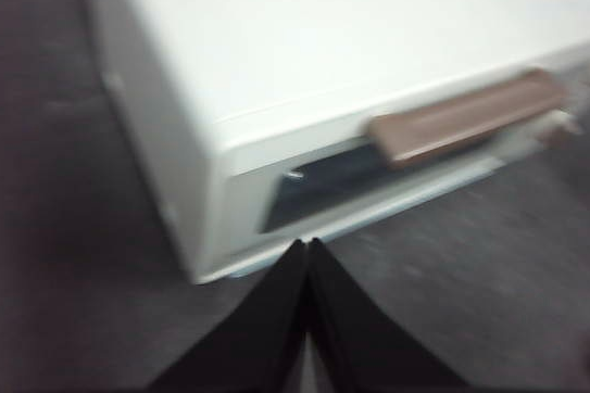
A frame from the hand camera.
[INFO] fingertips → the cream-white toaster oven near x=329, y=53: 14.0 cm
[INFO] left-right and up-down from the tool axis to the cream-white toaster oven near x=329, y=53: right 1.0 cm / up 2.2 cm
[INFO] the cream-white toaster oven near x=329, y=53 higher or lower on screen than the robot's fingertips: higher
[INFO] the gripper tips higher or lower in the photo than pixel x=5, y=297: higher
